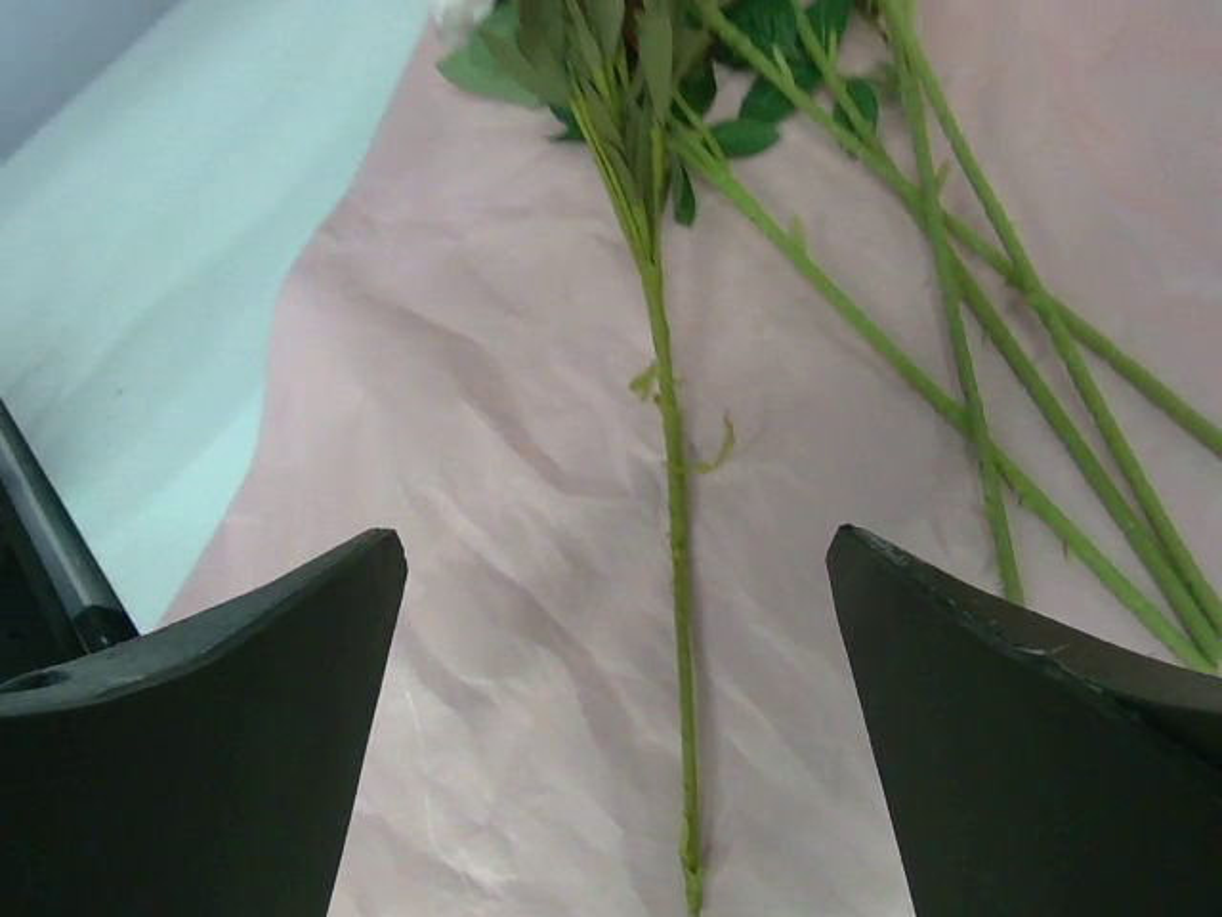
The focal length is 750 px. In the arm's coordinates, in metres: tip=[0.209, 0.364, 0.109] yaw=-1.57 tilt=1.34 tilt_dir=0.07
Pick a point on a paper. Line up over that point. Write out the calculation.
Paper: pixel (461, 339)
Where the gripper would land: (705, 644)
Error right in the picture ~ -0.091 m
Error up in the picture ~ 0.124 m
Picture right, in the arm's axes = (cos(yaw), sin(yaw)) = (cos(-1.57), sin(-1.57)) = (0.001, -1.000)
Picture up, in the arm's axes = (-sin(yaw), cos(yaw)) = (1.000, 0.001)
Move = error right * picture right + error up * picture up = -0.091 * (0.001, -1.000) + 0.124 * (1.000, 0.001) = (0.124, 0.091) m
New position = tip + move = (0.209, 0.364) + (0.124, 0.091) = (0.333, 0.455) m
Length of the move = sqrt(0.124**2 + 0.091**2) = 0.154 m
Lined up before moving (within 0.02 m)? 0.154 >= 0.02, so no
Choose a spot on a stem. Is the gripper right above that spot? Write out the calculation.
Stem: pixel (694, 153)
Where the gripper would land: (705, 644)
Error right in the picture ~ 0.008 m
Error up in the picture ~ 0.187 m
Picture right, in the arm's axes = (cos(yaw), sin(yaw)) = (cos(-1.57), sin(-1.57)) = (0.001, -1.000)
Picture up, in the arm's axes = (-sin(yaw), cos(yaw)) = (1.000, 0.001)
Move = error right * picture right + error up * picture up = 0.008 * (0.001, -1.000) + 0.187 * (1.000, 0.001) = (0.187, -0.008) m
New position = tip + move = (0.209, 0.364) + (0.187, -0.008) = (0.396, 0.356) m
Length of the move = sqrt(0.187**2 + (-0.008)**2) = 0.187 m
Lined up (within 0.02 m)? 0.187 >= 0.02, so no
